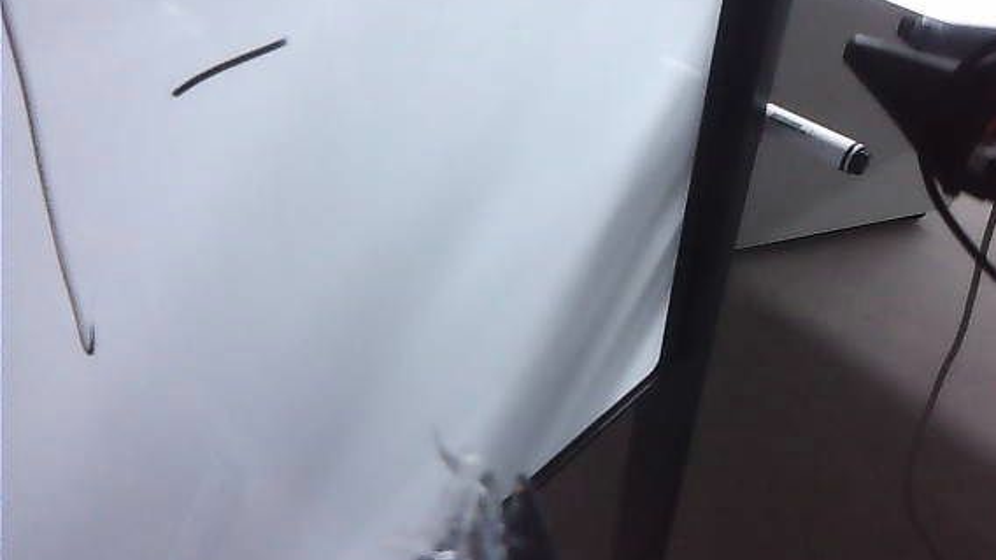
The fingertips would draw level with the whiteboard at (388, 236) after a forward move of 6.2 inches.
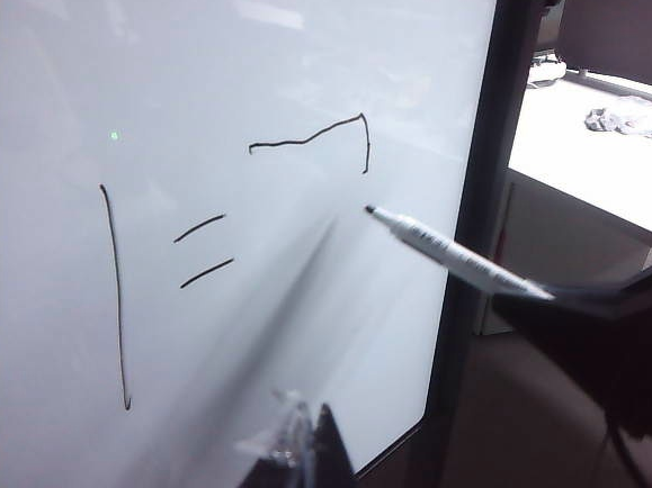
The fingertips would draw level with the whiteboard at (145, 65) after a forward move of 5.5 inches.
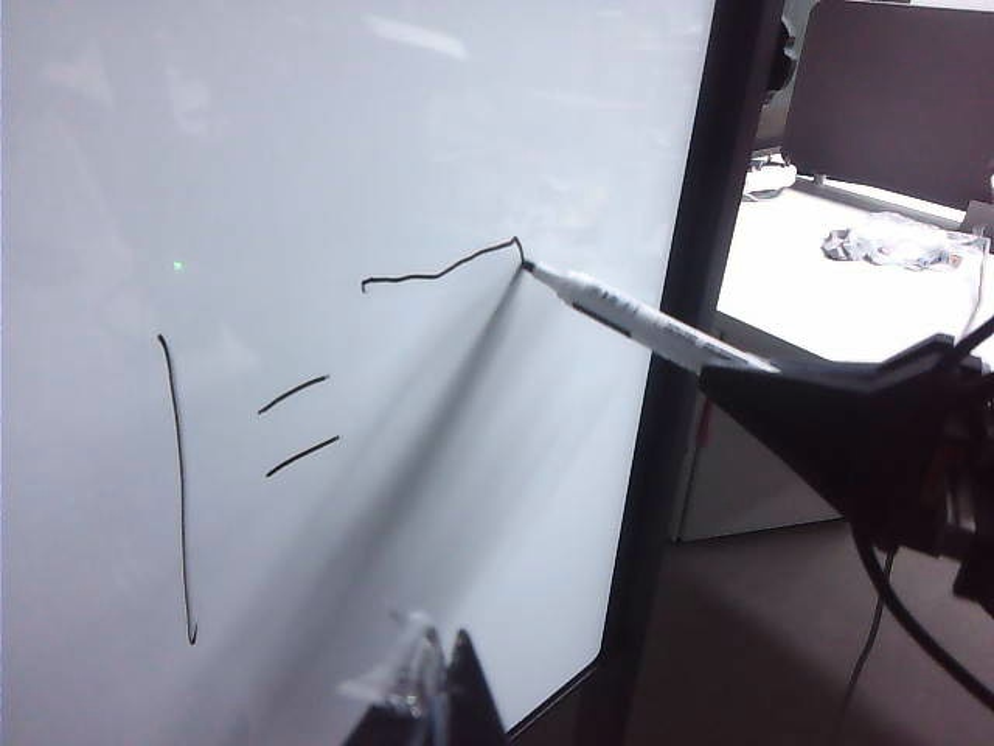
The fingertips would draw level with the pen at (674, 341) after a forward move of 7.3 inches.
